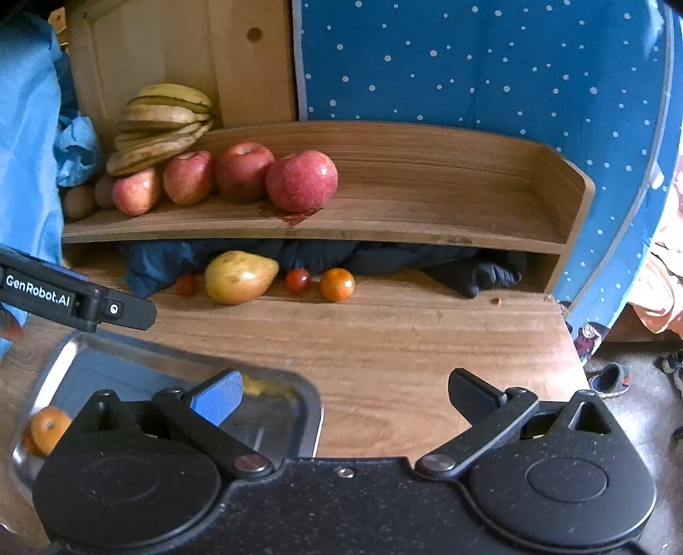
- how about the point at (376, 228), is it farther than 50 cm from the camera
- no
- How far into the scene is the point at (346, 430), counting from the camera in centimetres?
- The point at (346, 430) sits about 21.8 cm away.
- The point at (486, 406) and the point at (73, 264): which of them is farther from the lens?
- The point at (73, 264) is the more distant one.
- Camera-to-point at (434, 428) range in centimetres?
- 21.5 cm.
